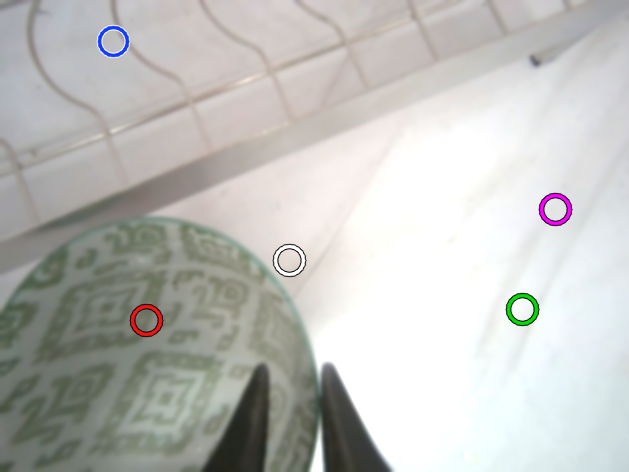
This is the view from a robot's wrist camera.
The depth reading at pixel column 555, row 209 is 18.0 centimeters.
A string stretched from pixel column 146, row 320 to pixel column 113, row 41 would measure 15.2 centimeters.
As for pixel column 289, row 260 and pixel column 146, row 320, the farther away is pixel column 289, row 260.
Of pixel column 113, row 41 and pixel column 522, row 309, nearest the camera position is pixel column 113, row 41.
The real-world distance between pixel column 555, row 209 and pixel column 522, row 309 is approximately 6.4 centimeters.
